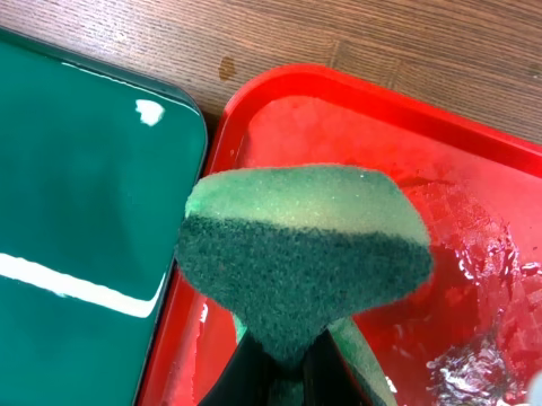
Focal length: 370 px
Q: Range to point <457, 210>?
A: 8.6 inches.
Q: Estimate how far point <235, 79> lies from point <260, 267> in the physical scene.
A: 6.4 inches.
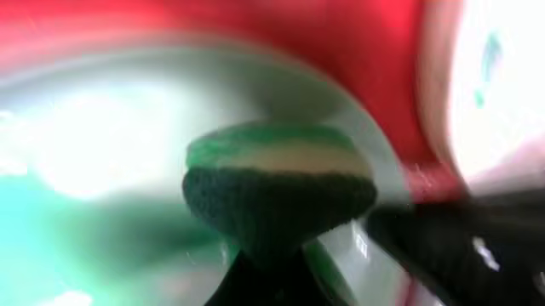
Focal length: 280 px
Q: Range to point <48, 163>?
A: 2.8 inches.
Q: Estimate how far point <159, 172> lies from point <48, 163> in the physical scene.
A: 1.1 inches.
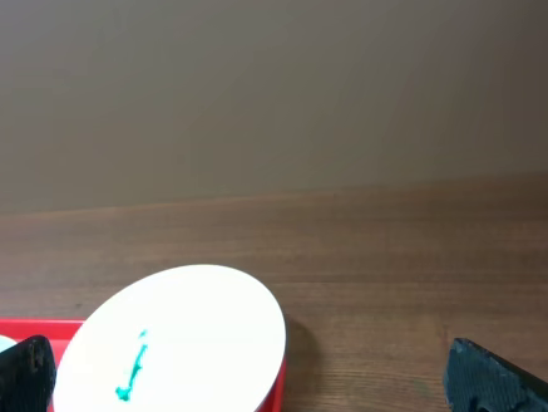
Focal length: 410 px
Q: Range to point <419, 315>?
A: 14.2 inches.
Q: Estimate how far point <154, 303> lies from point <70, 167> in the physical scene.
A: 15.2 inches.
